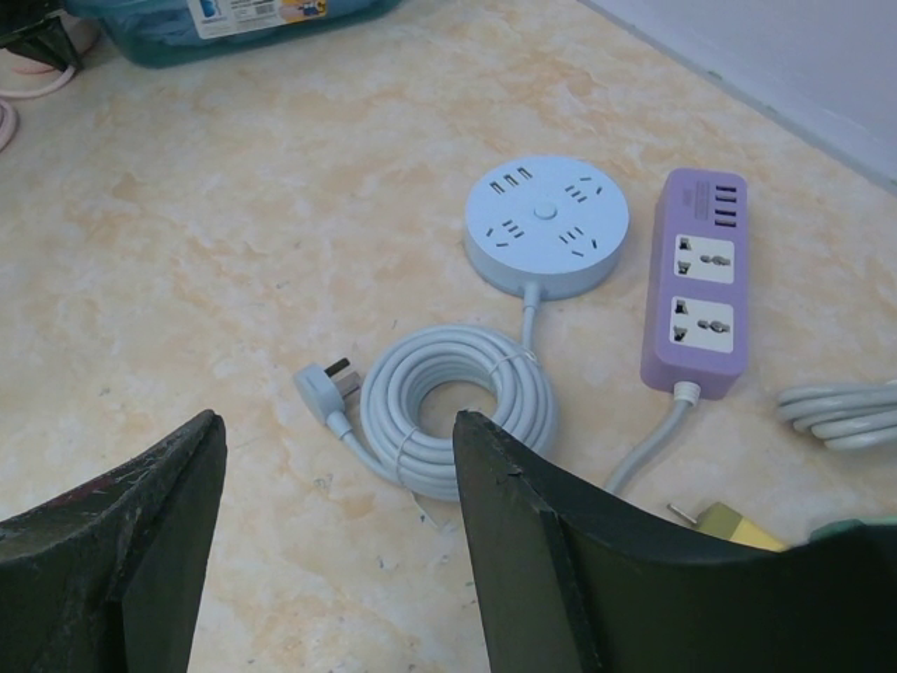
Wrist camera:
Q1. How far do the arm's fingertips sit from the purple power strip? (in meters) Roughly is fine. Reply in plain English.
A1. The purple power strip is located 0.28 m from the end effector's fingertips.

